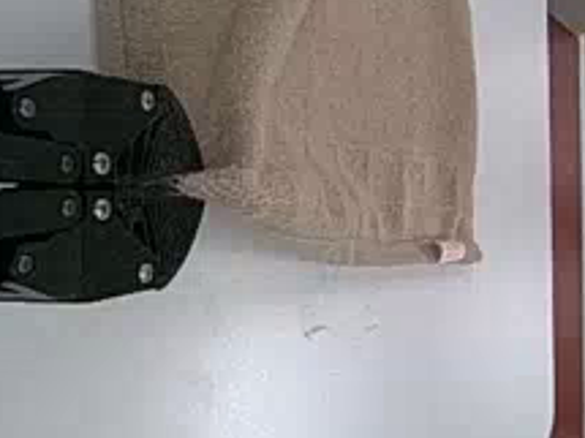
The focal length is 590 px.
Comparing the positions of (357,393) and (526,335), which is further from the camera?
(526,335)

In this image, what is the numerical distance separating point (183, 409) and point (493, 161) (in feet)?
1.017

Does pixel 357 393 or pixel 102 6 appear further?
pixel 357 393

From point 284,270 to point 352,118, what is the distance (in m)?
0.098

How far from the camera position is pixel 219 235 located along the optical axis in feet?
0.929

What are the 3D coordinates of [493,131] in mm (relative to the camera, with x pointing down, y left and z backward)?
(-71, -165, -463)

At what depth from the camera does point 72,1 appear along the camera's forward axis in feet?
0.818

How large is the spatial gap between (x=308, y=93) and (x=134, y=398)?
16.7 cm

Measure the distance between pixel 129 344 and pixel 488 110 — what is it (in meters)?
0.332

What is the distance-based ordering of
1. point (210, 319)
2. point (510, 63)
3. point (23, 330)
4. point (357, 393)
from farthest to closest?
1. point (510, 63)
2. point (357, 393)
3. point (210, 319)
4. point (23, 330)

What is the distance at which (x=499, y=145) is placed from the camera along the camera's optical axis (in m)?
0.470

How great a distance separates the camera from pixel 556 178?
255.4 cm

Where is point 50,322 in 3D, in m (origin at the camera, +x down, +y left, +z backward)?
(0.037, 0.086, -0.236)

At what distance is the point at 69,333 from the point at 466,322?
0.931ft

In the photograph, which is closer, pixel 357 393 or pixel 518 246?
pixel 357 393

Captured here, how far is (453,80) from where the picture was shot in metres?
0.401

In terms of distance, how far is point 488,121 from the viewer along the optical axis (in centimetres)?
45.9

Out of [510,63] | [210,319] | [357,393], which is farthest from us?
[510,63]

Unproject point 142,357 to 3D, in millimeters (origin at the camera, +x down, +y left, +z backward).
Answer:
(56, 59, -259)

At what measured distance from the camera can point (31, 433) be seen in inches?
9.13

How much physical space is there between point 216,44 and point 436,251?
19.5 cm

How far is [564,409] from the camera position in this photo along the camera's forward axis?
2560mm

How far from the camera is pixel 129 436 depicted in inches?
10.05
